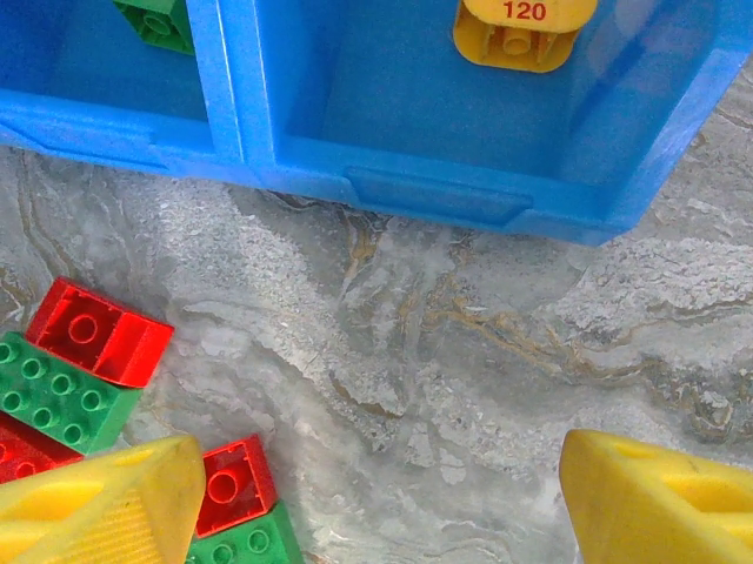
[request] Report fingertip-to-green brick at x=79, y=410 range.
[reply] 175 mm
[request] Along the approach vector, what's the offset from the TCP to the bright blue rectangular plastic bin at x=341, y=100?
[reply] 190 mm
[request] Relative to my fingertips, how far to the side is the bright blue rectangular plastic bin?
[reply] Left 19 mm
[request] Find the gripper-frame vertical offset from the pointing axis to the bright blue rectangular plastic bin.
[reply] Up 56 mm
